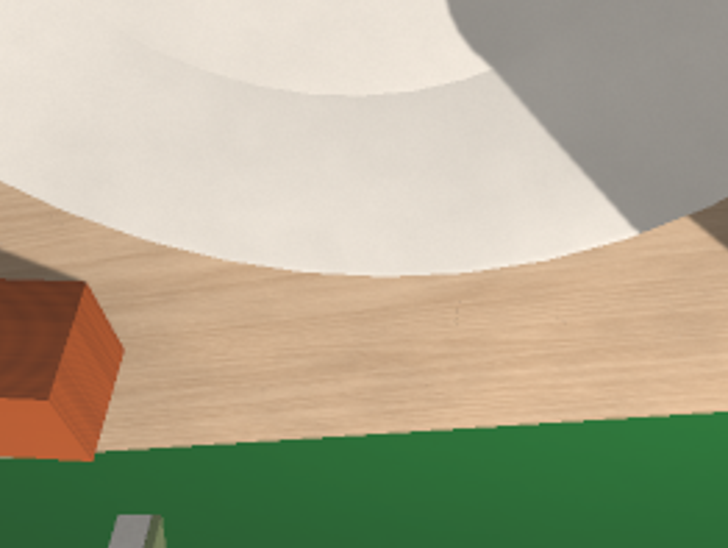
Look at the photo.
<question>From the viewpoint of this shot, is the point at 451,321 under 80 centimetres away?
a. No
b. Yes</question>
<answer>b</answer>
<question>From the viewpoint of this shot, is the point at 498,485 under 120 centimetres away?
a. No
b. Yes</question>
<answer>a</answer>
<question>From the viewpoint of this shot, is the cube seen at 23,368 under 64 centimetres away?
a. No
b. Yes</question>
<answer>b</answer>
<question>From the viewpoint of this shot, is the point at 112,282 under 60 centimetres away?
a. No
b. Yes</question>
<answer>b</answer>
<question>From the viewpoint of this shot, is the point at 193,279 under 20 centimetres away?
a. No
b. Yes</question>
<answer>a</answer>
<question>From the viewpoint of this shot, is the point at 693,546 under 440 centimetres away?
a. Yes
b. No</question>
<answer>a</answer>
